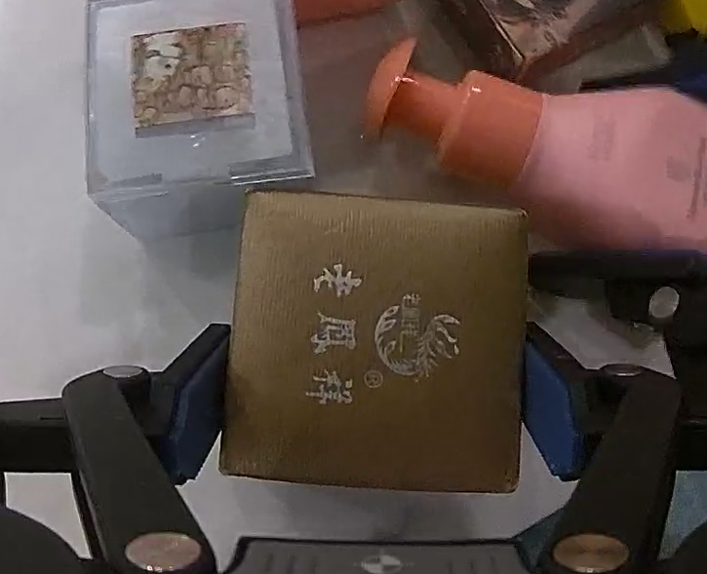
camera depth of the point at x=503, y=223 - 13.8 centimeters
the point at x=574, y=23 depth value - 17.5 centimeters
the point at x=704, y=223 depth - 14.9 centimeters
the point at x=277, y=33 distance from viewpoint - 14.4 centimeters
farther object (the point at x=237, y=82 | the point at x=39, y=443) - the point at x=237, y=82
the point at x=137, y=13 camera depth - 14.2 centimeters
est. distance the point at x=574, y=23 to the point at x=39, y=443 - 15.8 centimeters
